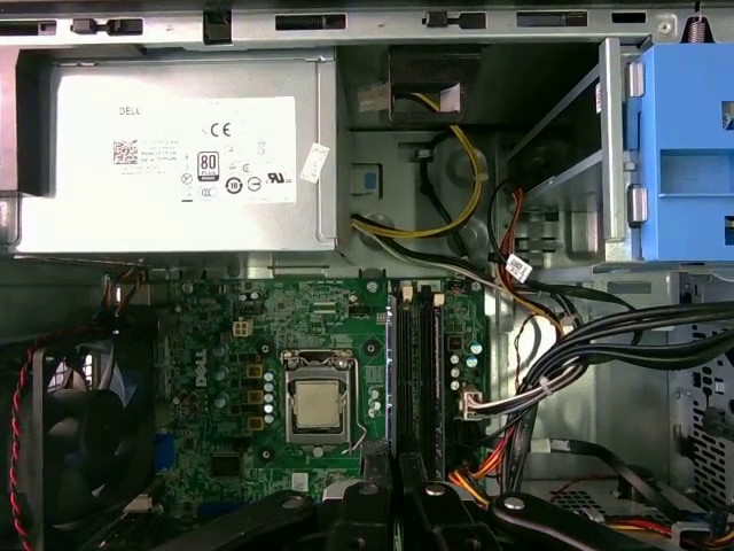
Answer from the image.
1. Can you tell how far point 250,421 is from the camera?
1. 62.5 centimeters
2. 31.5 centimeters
2
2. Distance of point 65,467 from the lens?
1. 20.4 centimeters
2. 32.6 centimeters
1
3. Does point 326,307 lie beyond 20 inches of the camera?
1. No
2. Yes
1
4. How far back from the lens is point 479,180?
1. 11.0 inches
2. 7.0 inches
1
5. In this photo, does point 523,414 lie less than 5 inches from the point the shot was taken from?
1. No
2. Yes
1
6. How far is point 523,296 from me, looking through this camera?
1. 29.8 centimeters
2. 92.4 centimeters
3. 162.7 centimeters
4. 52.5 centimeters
1
